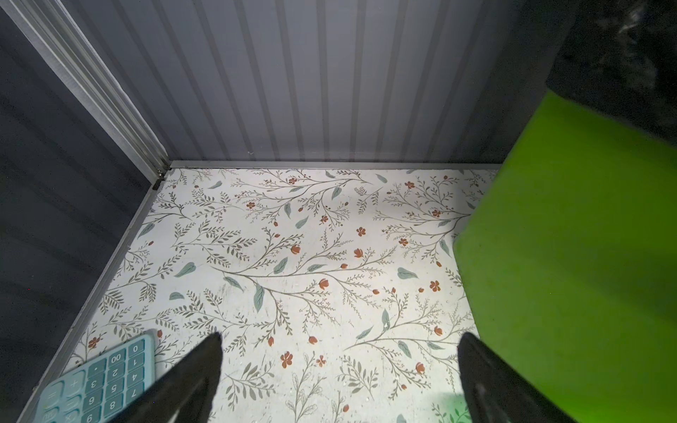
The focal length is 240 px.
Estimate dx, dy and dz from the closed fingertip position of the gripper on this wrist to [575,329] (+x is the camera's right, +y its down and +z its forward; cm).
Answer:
(18.9, 3.7, 9.5)

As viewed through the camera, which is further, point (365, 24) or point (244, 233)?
point (244, 233)

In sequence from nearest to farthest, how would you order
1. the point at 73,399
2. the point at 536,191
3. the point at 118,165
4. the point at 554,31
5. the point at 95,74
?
the point at 536,191
the point at 73,399
the point at 554,31
the point at 95,74
the point at 118,165

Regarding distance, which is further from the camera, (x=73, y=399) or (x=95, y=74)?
(x=95, y=74)

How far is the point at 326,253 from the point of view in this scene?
39.6 cm

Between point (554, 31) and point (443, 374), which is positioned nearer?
point (443, 374)

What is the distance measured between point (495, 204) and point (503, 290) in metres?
0.093

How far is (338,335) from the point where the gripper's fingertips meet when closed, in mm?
258

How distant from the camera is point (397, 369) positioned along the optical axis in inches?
12.06

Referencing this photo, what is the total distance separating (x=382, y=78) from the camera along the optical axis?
40.3cm

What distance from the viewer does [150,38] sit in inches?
14.19

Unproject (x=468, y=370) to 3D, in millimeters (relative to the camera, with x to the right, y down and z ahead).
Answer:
(47, 54, 86)

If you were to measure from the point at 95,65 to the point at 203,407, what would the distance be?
0.537 metres

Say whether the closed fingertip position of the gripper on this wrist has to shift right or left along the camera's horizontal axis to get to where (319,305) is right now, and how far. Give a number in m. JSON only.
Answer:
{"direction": "left", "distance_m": 0.027}

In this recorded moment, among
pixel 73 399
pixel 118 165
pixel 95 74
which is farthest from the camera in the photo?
pixel 118 165

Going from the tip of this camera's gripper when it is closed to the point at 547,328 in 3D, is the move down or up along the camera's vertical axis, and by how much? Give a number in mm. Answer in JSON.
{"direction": "down", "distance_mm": 49}

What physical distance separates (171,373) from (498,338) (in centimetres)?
34.0

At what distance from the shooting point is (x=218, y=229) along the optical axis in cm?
42.1

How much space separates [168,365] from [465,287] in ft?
1.392

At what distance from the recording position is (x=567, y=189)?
0.622 feet

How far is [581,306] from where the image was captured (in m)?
0.183

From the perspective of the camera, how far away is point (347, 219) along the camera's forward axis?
1.423 feet

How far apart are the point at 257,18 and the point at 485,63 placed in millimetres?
358

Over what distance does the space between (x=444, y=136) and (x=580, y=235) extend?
35.2cm

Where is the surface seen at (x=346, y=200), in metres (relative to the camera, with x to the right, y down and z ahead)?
(0.016, -0.020, 0.458)

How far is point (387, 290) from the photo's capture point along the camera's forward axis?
14.27 inches

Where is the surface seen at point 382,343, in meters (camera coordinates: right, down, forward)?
(0.060, 0.168, 0.323)
